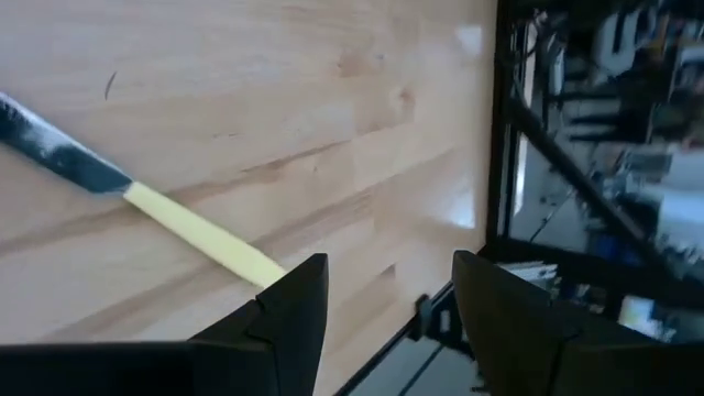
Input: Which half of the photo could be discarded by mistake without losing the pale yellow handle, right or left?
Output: right
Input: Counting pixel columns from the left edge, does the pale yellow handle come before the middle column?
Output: yes
